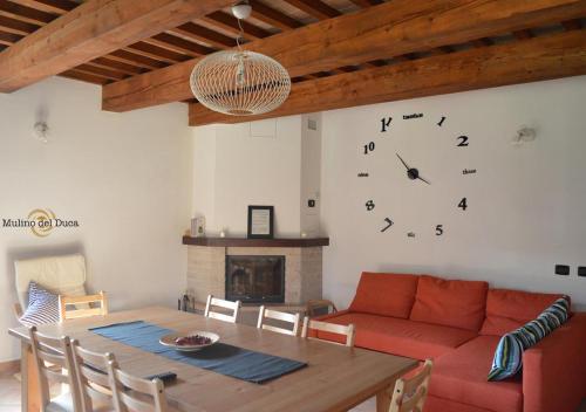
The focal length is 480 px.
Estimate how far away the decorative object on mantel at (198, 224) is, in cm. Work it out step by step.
Edge pixels: (198, 215), (198, 236)
Physical size ≈ 23.9 cm
Apparent size = 236 − 215 = 21 px
Distance from the camera = focal length × physical size ÷ apparent size = 480 × 23.9 ÷ 21 = 546.3 cm
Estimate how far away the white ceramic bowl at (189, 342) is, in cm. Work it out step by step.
Edge pixels: (159, 343), (220, 338)
Physical size ≈ 32.4 cm
Apparent size = √((220 − 159)² + (343 − 338)²) = 61 px
Distance from the camera = focal length × physical size ÷ apparent size = 480 × 32.4 ÷ 61 = 255.0 cm
